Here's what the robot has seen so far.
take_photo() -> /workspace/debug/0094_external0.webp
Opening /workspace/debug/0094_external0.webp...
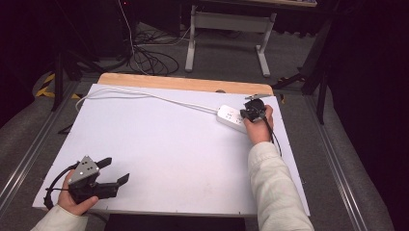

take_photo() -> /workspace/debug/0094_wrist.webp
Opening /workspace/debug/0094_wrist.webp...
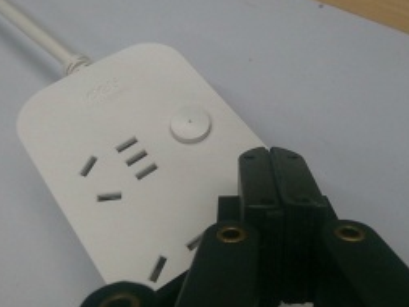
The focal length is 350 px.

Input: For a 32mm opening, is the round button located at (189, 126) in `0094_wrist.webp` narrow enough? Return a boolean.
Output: True
